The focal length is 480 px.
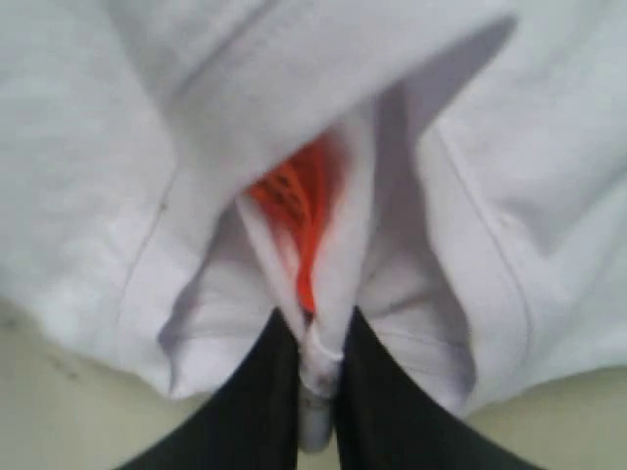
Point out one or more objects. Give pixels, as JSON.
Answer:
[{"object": "orange label", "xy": [299, 210]}]

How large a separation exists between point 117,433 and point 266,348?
0.413 feet

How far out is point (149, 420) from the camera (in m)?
0.18

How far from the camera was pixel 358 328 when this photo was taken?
0.330 ft

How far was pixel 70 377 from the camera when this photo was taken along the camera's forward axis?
0.17m

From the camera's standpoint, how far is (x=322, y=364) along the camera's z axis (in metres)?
0.09

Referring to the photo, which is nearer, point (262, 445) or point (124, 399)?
point (262, 445)

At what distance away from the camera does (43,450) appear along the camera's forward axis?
0.630 ft

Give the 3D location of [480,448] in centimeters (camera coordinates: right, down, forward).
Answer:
(2.2, 3.0, 6.2)

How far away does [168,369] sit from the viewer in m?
0.16

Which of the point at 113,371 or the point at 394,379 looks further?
the point at 113,371

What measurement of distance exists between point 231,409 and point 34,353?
130mm

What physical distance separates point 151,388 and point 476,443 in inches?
5.48

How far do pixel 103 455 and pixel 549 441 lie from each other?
169 mm

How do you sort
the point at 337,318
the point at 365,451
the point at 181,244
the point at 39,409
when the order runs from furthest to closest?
the point at 39,409, the point at 181,244, the point at 337,318, the point at 365,451

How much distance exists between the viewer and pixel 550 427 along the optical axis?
0.17m

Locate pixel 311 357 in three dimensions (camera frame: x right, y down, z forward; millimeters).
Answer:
(0, 28, 93)

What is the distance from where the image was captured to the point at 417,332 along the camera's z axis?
15.4 cm
